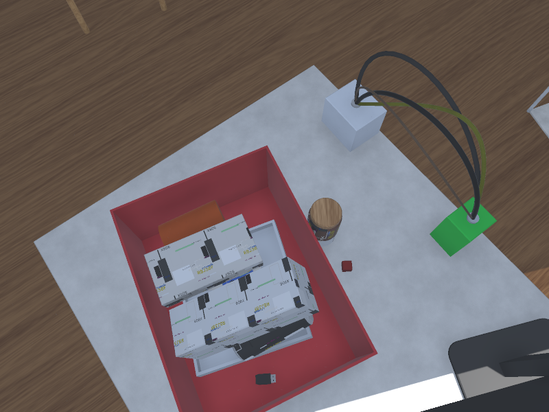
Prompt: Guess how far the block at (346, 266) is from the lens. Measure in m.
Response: 0.85 meters

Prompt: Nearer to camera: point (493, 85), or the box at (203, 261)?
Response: The box at (203, 261)

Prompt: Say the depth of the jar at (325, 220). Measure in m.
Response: 0.78 meters

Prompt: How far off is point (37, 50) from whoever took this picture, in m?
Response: 1.99 meters

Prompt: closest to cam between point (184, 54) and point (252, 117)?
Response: Point (252, 117)

